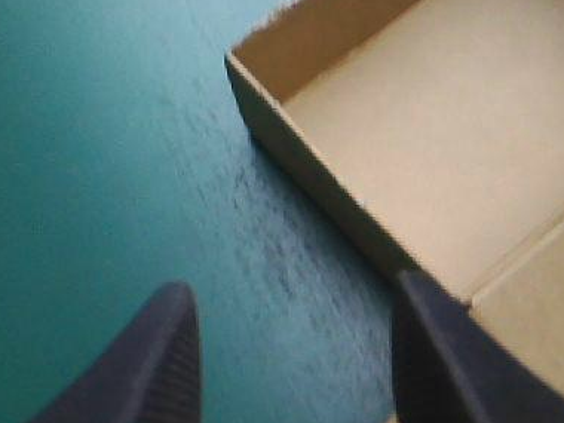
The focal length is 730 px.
Question: Does aligning the hand with the box at (x=518, y=97) involve moving right?
Answer: yes

Question: i need the depth for the box at (x=518, y=97)
Reply in plain English.
Answer: I'd estimate 49.1 cm.

